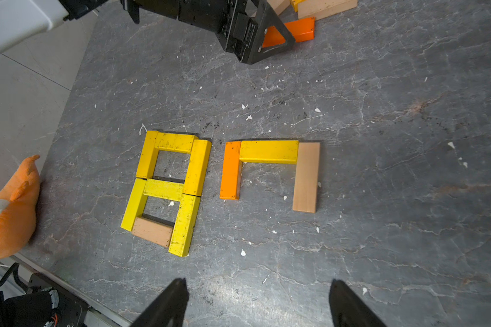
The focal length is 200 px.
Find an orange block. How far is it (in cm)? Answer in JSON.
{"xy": [232, 164], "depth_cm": 31.1}
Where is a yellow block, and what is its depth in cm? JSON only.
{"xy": [271, 151], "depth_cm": 29.1}
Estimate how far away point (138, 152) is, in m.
0.411
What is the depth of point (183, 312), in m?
0.073
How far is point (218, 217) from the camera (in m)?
0.314
